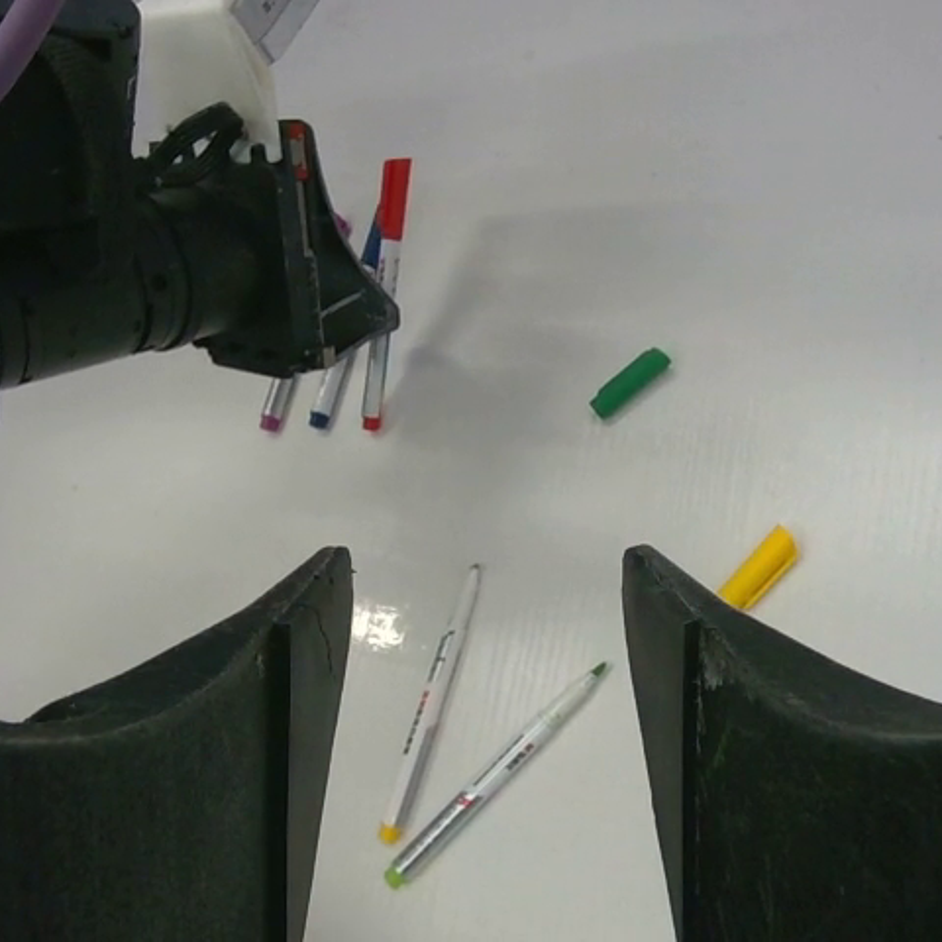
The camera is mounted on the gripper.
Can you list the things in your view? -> I can see several markers, a loose green cap, a loose yellow cap, a white surface, a black robot arm and my own gripper's dark fingers.
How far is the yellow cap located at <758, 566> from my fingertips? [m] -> My estimate: 0.20 m.
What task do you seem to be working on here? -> I seem to be putting the caps back on the pens.
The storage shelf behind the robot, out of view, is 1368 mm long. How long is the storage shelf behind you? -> 1368 mm
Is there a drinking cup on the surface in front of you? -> No, there is no drinking cup on the surface.
